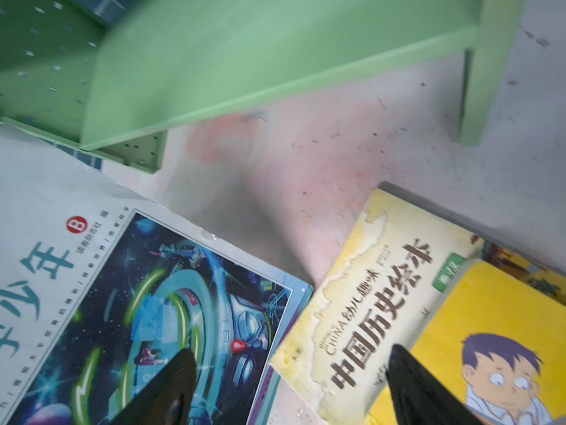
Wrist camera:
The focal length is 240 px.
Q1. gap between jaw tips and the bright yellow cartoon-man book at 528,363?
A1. around 162 mm

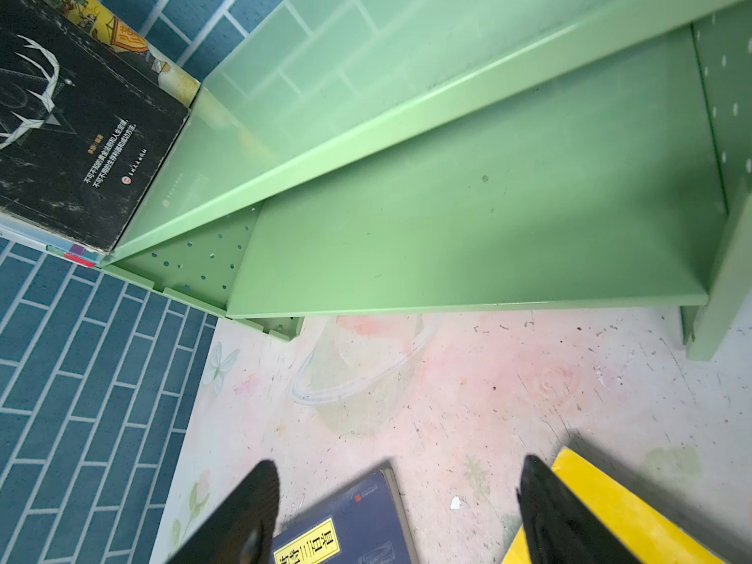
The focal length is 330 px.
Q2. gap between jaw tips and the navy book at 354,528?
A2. around 314 mm

